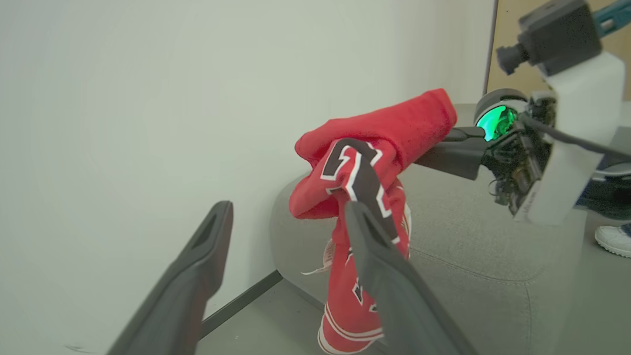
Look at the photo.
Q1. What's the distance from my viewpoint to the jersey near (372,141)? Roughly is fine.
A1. About 20 cm.

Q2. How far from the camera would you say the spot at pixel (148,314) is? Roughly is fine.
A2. Depth: 6 cm.

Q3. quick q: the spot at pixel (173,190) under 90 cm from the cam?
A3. yes

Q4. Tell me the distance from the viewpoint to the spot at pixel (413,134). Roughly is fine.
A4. The camera is 21 cm from the spot at pixel (413,134).

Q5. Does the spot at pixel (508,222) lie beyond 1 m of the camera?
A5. no

